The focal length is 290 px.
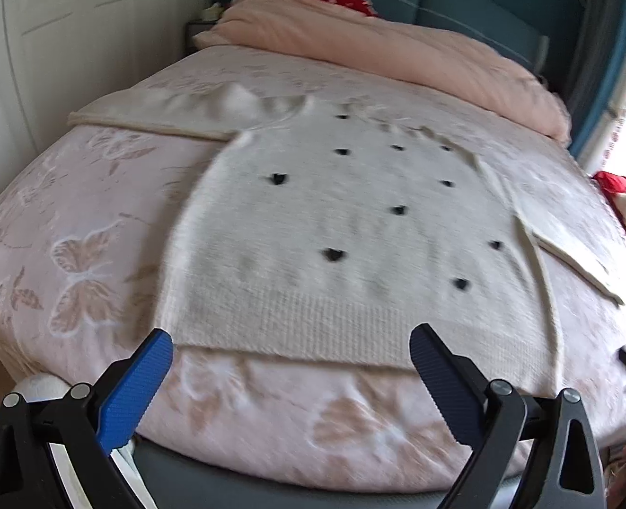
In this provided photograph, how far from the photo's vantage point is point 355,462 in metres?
0.179

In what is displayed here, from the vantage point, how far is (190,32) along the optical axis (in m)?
1.308

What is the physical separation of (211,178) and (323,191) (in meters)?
0.141

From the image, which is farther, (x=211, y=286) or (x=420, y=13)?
(x=420, y=13)

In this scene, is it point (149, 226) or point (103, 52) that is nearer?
point (149, 226)

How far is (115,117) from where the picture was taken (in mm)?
379

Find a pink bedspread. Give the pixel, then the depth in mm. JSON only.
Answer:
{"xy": [67, 238], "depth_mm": 227}

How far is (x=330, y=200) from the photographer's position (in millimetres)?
353

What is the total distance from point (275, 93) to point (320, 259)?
0.450 meters

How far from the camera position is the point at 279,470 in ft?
0.545

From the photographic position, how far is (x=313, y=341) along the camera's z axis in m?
0.236

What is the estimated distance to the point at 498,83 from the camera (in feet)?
3.043

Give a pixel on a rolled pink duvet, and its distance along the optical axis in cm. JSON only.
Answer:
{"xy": [408, 54], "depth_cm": 80.9}

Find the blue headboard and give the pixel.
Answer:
[456,1]

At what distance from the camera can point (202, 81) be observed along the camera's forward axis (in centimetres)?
53.7

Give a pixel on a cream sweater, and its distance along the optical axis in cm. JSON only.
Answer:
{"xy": [337, 238], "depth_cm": 31.3}

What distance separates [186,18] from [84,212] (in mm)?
1840

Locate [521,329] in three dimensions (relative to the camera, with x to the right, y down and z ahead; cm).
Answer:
(25.8, 9.4, 28.0)

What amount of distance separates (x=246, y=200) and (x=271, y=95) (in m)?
0.347

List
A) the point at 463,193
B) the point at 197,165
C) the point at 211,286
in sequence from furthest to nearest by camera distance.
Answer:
the point at 463,193, the point at 197,165, the point at 211,286

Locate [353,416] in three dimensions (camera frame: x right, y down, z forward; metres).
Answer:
(0.034, 0.129, 0.203)
